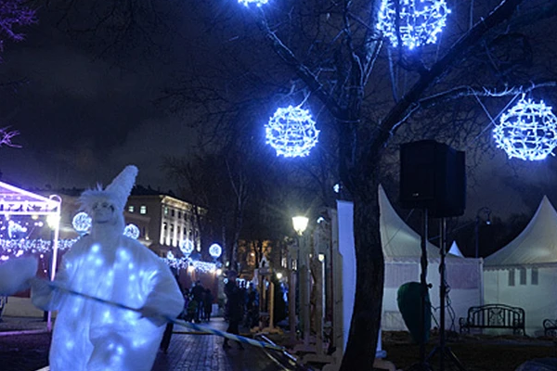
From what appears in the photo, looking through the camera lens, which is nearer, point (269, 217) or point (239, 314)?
point (239, 314)

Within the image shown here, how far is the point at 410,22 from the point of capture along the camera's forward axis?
8.88 m

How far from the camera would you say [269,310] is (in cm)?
2655

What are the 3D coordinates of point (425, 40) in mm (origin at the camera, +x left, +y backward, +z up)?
(-1876, -8987, 1863)

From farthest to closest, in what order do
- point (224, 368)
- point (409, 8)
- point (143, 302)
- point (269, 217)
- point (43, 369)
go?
point (269, 217)
point (224, 368)
point (43, 369)
point (409, 8)
point (143, 302)

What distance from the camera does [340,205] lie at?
1316cm

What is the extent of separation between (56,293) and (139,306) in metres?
0.78

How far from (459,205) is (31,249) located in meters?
20.4

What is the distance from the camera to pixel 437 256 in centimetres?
2368

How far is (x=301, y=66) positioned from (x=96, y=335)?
205 inches

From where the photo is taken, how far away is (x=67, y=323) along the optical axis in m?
5.93

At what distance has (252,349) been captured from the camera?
63.2ft

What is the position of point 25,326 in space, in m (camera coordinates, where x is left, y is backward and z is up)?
(8.05, -21.47, -4.48)

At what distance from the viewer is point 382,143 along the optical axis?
8768 mm

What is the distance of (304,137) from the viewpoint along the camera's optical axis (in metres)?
11.1

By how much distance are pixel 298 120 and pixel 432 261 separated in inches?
546

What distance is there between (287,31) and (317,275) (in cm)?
582

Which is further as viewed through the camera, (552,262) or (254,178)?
(254,178)

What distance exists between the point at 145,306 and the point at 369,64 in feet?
21.2

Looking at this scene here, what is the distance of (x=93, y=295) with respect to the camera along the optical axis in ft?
19.5

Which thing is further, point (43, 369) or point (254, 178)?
point (254, 178)

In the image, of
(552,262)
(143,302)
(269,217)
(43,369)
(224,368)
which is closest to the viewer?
(143,302)

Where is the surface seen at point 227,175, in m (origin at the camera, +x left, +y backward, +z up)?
(3.16, -42.85, 0.61)
